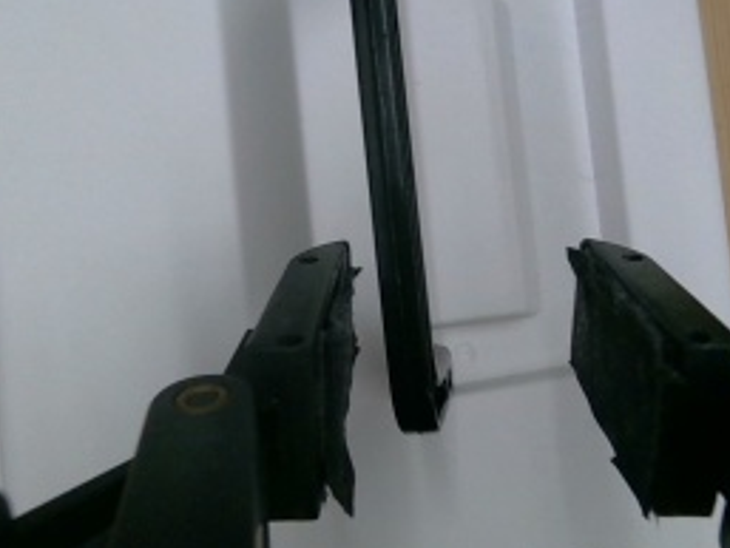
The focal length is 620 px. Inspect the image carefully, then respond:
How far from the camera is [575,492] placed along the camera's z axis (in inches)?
5.74

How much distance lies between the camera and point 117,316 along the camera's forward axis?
0.11 meters

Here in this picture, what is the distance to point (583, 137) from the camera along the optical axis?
0.506 feet

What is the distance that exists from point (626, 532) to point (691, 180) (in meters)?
0.09

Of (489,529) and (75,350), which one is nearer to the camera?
(75,350)

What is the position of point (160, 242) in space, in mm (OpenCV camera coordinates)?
(-37, -6, 116)

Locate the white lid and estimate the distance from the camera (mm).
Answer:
[120,120], 116 mm

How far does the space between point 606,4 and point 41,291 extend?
0.15 metres

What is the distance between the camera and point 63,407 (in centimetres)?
10.7

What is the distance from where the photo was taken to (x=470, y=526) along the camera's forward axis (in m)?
0.14

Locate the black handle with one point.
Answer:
(393, 163)

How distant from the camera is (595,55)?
15.2 centimetres

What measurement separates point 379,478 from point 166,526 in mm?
89

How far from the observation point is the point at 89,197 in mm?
132

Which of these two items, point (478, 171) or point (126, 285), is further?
point (478, 171)

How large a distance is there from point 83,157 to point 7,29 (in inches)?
1.18

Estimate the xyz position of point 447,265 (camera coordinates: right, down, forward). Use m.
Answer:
(0.019, -0.002, 0.143)

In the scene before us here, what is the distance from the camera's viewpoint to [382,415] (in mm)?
139

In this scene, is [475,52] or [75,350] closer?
[75,350]
